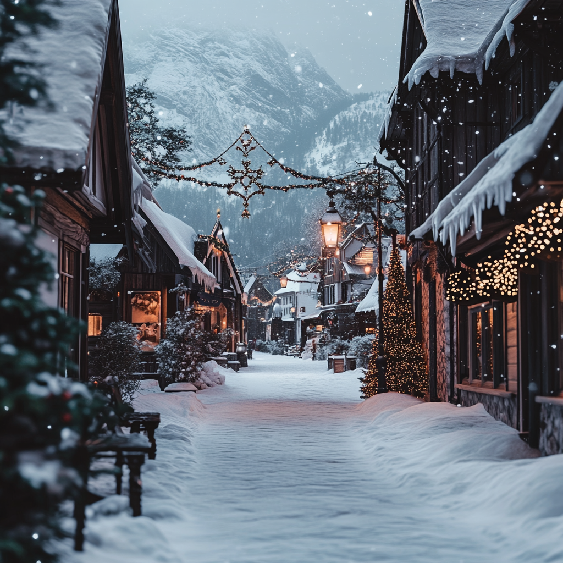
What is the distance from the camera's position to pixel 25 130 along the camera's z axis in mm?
6715

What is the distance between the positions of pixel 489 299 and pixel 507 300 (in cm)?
85

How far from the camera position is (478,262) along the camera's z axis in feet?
34.2

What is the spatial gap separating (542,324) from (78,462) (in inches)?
251

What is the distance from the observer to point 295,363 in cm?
4266

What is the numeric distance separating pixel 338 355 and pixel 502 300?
24.2m

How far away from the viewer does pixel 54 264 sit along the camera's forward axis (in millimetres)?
8383

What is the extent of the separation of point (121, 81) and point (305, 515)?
23.6 ft

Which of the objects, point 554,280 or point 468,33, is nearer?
point 554,280

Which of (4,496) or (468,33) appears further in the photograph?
(468,33)

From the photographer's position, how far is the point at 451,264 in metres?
11.5

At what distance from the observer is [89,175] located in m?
9.80

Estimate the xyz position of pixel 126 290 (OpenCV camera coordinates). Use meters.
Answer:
(-5.96, 0.35, 24.83)

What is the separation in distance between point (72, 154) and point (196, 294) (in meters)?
23.0

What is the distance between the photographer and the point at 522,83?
1116 cm

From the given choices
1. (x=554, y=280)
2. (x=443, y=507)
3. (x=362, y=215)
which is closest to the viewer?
(x=443, y=507)

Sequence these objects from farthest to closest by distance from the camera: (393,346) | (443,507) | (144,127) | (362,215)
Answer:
1. (362,215)
2. (144,127)
3. (393,346)
4. (443,507)

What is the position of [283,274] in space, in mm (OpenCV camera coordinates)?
(141, -503, 47188)

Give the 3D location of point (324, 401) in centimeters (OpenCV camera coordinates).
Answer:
(120, 336, 1811)

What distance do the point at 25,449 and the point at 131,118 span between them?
91.3 ft

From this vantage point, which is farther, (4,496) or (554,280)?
(554,280)

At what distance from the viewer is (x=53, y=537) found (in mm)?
2961

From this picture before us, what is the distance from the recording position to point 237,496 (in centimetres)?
695
